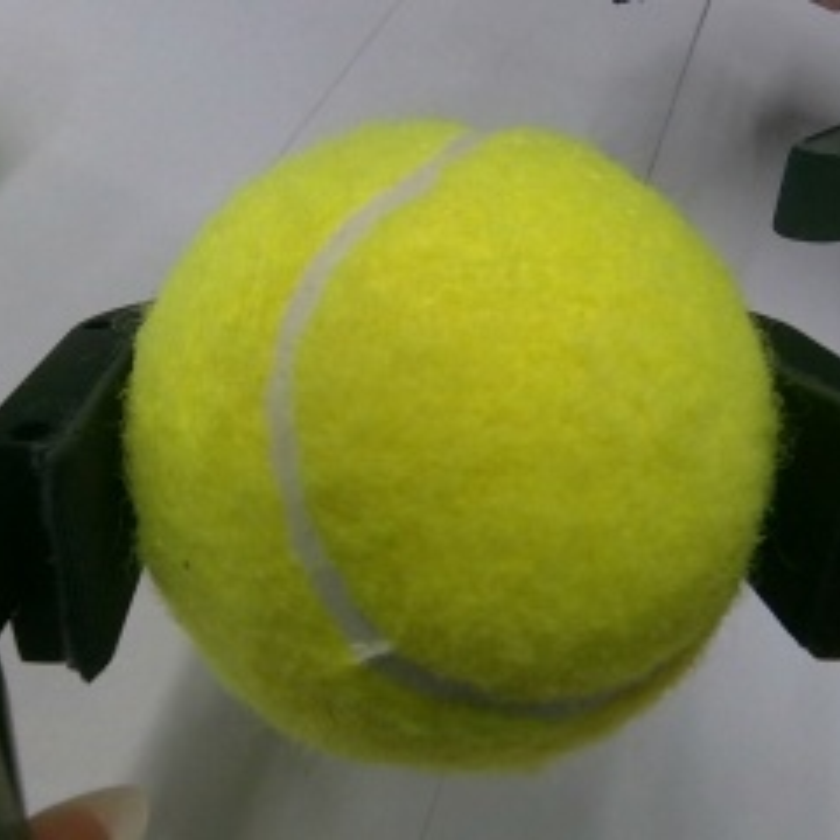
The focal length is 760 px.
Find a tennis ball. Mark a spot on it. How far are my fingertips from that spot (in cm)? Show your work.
Where the fingertips would meet: pixel (407, 387), depth: about 10.8 cm
Tennis ball: pixel (449, 432), depth: about 6.5 cm
Ahead = object depth - fingertip depth = 6.5 - 10.8 = -4.3 cm
Right of the fingertips: about 0.2 cm
Down from the fingertips: about 0.6 cm
Distance = sqrt(ahead^2 + right^2 + down^2) = sqrt((-4.3)^2 + 0.2^2 + 0.6^2) = 4.3 cm
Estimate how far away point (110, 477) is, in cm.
8.5
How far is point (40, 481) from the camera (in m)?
0.073
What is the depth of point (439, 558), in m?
0.066
